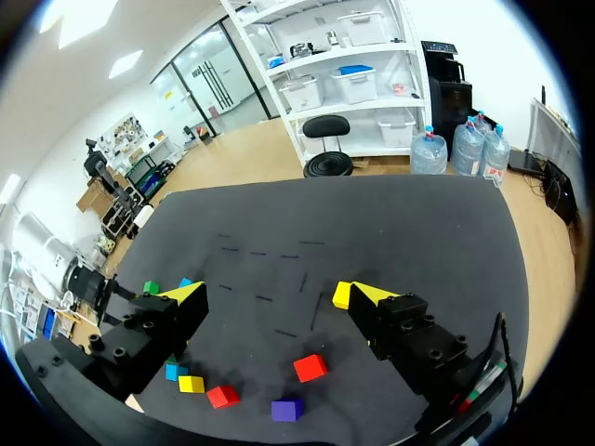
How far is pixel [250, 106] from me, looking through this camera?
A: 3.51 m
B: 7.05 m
A
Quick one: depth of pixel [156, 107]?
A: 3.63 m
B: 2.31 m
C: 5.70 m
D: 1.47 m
A
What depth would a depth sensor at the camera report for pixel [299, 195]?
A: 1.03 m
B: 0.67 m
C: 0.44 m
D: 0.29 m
C
